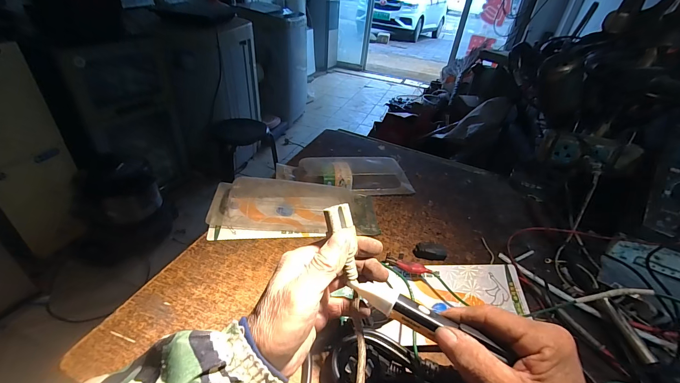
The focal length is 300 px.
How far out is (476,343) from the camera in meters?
0.216

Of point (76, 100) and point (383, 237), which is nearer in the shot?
point (383, 237)

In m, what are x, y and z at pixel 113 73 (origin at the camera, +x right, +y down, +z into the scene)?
(-1.030, -0.536, 1.380)

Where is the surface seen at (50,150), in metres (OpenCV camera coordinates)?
(-1.161, -0.166, 1.213)

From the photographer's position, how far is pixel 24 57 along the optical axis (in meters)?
1.081

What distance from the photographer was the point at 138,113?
61.94 inches

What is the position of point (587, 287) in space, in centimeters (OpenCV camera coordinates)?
(33.1, 12.8, 40.6)

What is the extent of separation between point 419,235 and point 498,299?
0.468 feet

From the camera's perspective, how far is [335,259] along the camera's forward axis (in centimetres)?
24.4

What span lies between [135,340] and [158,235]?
1339 mm

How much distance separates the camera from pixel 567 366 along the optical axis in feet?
0.655

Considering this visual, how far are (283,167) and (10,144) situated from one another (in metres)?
1.202

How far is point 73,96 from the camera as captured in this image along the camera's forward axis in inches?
48.13

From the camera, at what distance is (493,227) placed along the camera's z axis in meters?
0.503

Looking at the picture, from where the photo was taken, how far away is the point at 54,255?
1.291m

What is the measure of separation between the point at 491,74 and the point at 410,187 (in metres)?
1.958

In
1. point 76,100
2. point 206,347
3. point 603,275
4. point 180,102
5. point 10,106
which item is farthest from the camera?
point 180,102

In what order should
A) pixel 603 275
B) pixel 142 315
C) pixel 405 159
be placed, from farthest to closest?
pixel 405 159
pixel 603 275
pixel 142 315

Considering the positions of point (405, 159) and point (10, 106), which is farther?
point (10, 106)

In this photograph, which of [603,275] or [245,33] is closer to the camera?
[603,275]

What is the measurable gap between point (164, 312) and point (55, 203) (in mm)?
1379

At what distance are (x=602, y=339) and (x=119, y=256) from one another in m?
1.607

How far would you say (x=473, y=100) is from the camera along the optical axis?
2.045 meters
